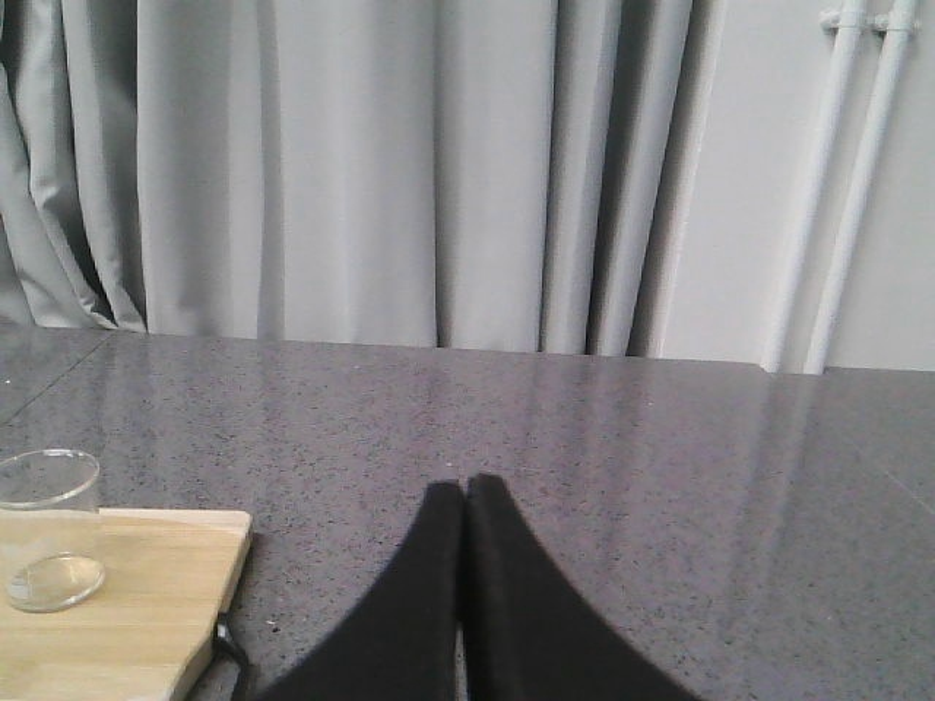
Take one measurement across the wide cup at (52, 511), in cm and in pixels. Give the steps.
Real span ≈ 7.6 cm
Opposite edges: (52, 449), (52, 611)
Span in the image = 611 - 449 = 162 px
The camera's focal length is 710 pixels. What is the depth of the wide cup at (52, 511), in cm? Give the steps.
Depth = focal length * real span / span in the image = 710 * 7.6 / 162 = 33.3 cm
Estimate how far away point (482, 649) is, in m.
0.080
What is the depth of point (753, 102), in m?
0.698
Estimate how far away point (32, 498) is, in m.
0.333
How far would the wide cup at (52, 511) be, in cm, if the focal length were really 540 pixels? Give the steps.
Depth = focal length * real span / span in the image = 540 * 7.6 / 162 = 25.3 cm
